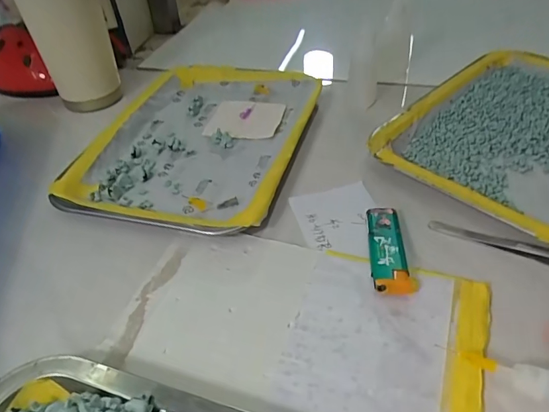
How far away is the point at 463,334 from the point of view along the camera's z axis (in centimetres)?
26.1

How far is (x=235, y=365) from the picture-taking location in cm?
25.8

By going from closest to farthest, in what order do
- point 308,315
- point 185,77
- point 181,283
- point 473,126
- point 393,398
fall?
1. point 393,398
2. point 308,315
3. point 181,283
4. point 473,126
5. point 185,77

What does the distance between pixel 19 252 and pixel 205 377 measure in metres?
0.187

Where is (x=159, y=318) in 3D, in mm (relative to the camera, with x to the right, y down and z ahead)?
(-73, 72, 288)

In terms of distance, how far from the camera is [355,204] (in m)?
0.357

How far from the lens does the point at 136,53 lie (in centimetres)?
67.7

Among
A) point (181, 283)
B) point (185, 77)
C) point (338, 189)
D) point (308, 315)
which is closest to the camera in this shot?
point (308, 315)

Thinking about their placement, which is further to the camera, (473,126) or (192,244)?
(473,126)

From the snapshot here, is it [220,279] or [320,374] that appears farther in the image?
[220,279]

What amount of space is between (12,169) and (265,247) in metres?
0.266

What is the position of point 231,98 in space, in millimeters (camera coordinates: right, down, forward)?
(-48, -120, 507)

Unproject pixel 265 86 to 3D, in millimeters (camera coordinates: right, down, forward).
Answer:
(-10, -134, 508)

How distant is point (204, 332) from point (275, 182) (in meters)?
0.129

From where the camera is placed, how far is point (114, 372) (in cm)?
24.2

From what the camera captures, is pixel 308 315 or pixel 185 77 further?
pixel 185 77

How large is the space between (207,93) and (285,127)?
0.122 m

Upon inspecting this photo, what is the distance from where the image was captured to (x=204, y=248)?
33.1 centimetres

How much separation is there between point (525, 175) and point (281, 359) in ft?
0.839

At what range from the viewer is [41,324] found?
29.4cm

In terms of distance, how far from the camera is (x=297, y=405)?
23.8 cm

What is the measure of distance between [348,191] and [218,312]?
0.489 feet

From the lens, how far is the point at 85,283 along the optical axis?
1.042 feet
